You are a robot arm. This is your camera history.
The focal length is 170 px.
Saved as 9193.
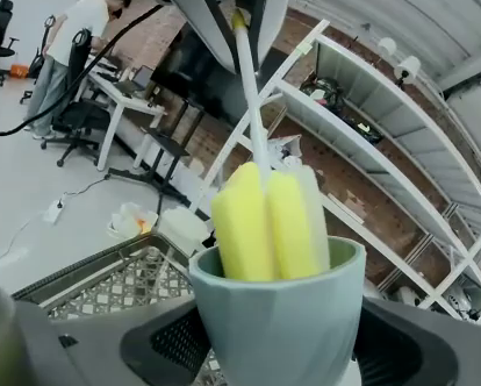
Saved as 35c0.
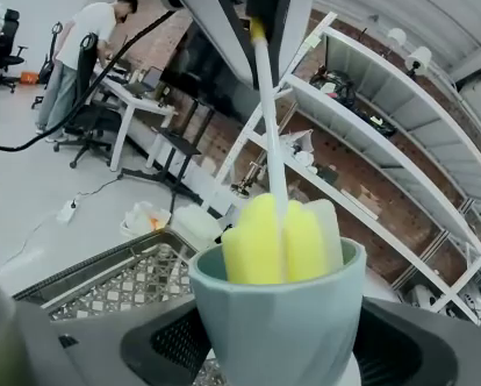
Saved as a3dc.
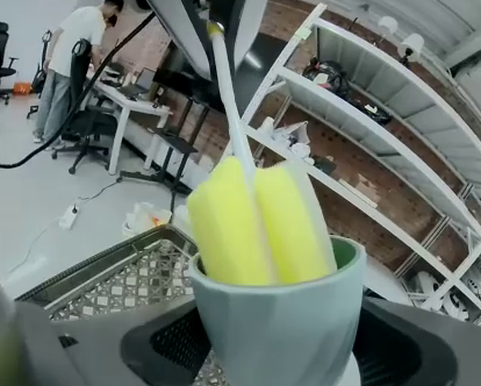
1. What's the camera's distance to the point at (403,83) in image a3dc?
73.4 cm
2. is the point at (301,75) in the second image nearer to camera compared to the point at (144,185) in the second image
Yes
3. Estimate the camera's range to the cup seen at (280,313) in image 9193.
4.9 cm
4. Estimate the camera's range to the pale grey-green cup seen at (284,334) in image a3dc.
4.9 cm
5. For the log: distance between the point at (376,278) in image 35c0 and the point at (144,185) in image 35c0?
254.5 cm
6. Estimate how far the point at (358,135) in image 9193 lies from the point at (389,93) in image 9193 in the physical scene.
42.8 cm
